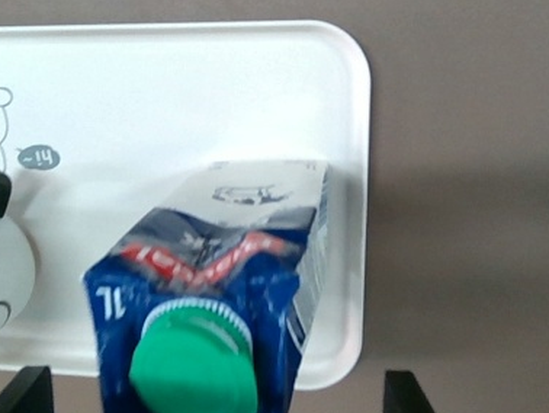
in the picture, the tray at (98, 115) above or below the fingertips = above
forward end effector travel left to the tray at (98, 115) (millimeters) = 196
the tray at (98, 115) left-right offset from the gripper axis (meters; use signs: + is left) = 0.088
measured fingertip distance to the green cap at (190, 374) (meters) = 0.022
